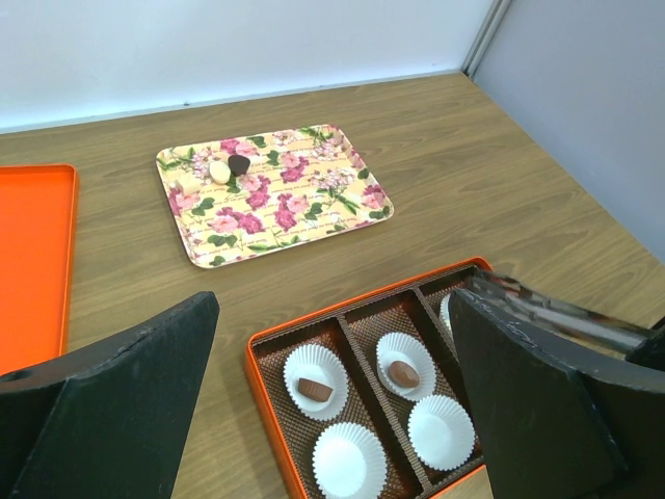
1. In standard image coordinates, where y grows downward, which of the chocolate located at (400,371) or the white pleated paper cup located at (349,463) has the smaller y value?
the chocolate
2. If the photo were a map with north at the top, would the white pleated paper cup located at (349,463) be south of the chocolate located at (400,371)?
yes
